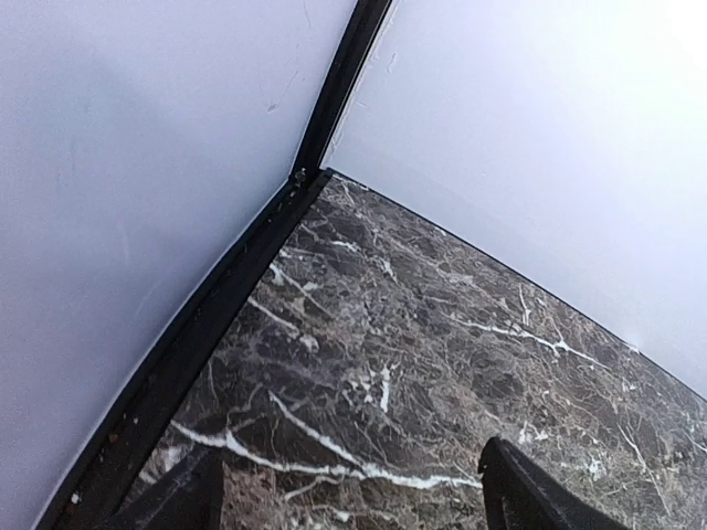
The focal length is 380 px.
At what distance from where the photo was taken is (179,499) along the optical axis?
0.07 m

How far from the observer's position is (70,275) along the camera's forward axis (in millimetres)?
136

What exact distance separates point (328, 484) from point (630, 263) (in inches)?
19.95

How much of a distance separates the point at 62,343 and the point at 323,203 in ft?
1.04

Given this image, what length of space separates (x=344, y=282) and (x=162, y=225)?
18.5 centimetres

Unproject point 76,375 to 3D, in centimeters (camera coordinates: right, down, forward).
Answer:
(-14.6, 5.9, 16.5)

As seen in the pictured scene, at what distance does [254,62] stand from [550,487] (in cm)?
25.9

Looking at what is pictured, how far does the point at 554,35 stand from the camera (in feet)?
1.04

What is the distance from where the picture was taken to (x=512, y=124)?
399 mm

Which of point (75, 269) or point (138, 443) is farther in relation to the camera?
point (138, 443)

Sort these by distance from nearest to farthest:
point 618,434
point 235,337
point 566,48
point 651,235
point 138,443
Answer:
point 138,443 < point 235,337 < point 566,48 < point 618,434 < point 651,235

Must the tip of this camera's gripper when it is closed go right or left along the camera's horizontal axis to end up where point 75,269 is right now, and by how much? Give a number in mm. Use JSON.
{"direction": "left", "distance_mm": 121}

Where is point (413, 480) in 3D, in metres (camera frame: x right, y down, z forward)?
(0.051, 0.159, 0.247)

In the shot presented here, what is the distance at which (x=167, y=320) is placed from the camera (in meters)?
0.27

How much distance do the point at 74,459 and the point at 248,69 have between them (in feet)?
0.90

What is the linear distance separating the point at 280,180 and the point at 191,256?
20.0 cm

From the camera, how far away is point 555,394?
0.36m

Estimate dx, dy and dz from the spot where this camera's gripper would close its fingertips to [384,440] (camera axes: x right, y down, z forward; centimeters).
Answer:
(2.8, 7.6, 17.1)

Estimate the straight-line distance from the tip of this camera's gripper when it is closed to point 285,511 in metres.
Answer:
0.16

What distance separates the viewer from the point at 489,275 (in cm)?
45.3

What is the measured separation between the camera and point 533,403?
339 millimetres

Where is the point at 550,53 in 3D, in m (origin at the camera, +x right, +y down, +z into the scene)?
(0.229, -0.237, 0.332)

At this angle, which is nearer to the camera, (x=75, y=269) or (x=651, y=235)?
(x=75, y=269)

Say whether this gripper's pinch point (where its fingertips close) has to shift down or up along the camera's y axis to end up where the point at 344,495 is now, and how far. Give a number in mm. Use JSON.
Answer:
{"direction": "down", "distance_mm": 100}

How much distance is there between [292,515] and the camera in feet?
0.67

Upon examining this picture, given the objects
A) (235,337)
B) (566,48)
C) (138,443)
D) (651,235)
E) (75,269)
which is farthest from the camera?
(651,235)

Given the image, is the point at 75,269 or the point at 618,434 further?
the point at 618,434
